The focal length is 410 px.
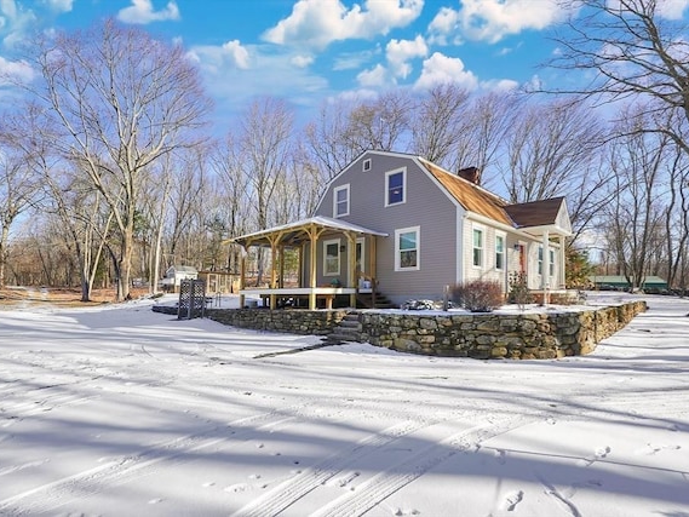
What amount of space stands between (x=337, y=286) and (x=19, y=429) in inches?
420

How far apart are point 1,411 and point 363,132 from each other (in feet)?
83.7

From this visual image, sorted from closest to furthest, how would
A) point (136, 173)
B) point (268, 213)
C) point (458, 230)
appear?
1. point (458, 230)
2. point (136, 173)
3. point (268, 213)

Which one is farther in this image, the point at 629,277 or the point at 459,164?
the point at 629,277

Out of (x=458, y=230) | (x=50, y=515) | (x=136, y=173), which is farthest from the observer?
(x=136, y=173)

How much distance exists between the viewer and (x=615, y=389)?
490cm

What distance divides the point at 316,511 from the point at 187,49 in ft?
85.4

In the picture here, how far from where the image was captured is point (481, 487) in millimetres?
2514

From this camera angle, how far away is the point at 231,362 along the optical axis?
271 inches

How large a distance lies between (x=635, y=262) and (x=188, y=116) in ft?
111

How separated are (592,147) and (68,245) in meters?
36.6

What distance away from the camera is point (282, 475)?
8.92 ft

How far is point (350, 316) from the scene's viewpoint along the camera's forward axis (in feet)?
35.8

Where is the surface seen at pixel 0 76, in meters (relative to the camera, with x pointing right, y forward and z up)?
(-16.96, 20.68, 8.97)

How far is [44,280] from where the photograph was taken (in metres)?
53.7

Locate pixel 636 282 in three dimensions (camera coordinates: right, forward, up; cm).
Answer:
(2222, 3095, -184)

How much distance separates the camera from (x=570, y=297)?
14.1 m

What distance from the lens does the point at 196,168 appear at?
34998 mm

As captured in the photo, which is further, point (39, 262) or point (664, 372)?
point (39, 262)

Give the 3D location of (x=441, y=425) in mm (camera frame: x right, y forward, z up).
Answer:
(858, 3629, -1477)

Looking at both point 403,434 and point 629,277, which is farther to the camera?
point 629,277

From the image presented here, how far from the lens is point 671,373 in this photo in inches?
222

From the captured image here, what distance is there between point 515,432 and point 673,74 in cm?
1248
